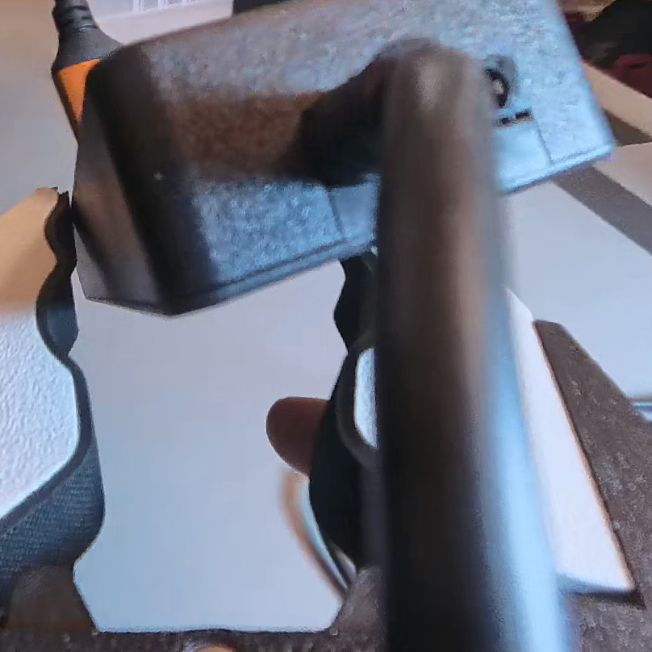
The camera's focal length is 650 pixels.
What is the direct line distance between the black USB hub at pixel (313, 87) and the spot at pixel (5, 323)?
I'd say 5.3 centimeters.
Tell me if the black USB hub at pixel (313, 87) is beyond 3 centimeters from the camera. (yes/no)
yes
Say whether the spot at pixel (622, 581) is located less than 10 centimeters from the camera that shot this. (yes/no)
yes
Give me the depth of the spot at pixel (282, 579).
I'd estimate 24.6 centimeters.
